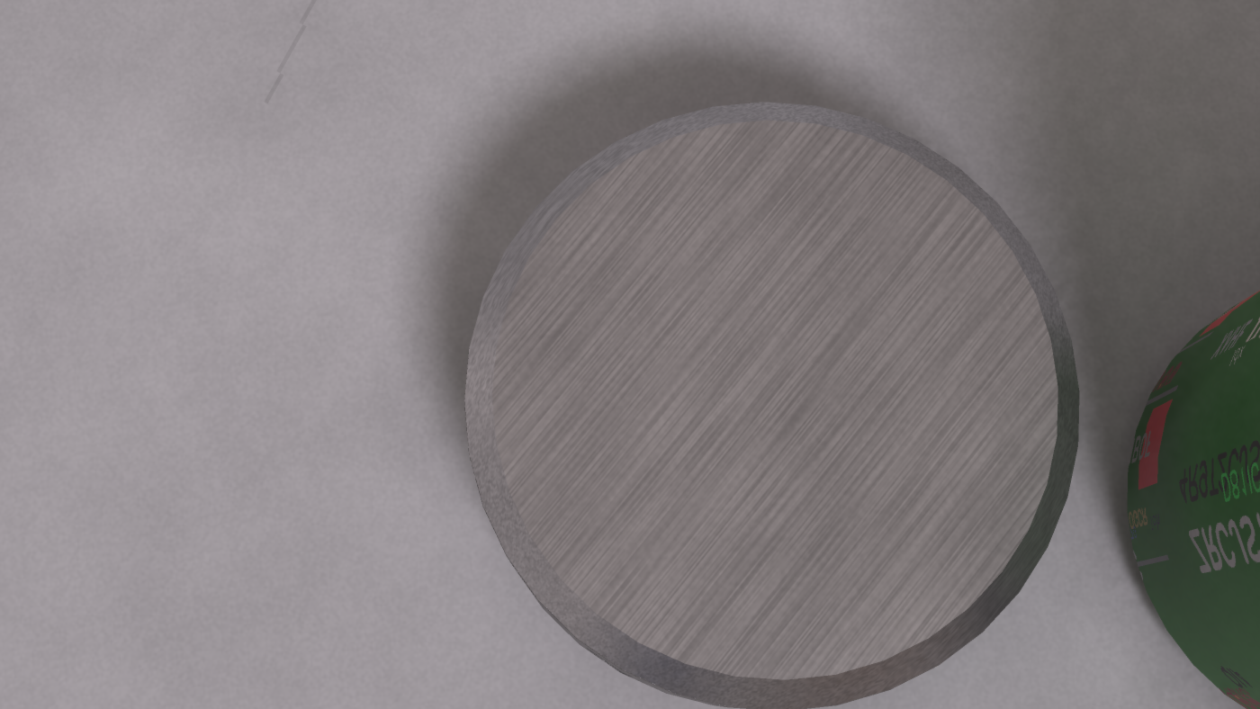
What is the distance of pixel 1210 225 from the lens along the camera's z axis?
0.285 metres

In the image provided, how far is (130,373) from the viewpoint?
0.909 ft

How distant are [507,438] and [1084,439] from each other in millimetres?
95

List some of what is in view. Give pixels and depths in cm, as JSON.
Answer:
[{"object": "can", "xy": [771, 407], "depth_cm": 24.2}]

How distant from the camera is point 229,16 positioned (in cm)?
28.8

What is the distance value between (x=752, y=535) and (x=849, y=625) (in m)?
0.017

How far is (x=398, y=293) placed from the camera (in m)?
0.280

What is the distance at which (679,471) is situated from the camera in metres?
0.241

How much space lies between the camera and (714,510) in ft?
0.786

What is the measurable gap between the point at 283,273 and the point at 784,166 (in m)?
0.083

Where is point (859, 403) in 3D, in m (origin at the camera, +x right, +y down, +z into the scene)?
(0.031, 0.007, 0.243)

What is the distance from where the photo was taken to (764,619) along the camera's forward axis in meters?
0.237

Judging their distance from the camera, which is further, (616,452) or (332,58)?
(332,58)

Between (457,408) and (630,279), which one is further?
(457,408)

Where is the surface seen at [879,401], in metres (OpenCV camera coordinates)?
(0.034, 0.006, 0.243)

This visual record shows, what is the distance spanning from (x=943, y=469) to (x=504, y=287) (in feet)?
0.212

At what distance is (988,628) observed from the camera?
272 mm
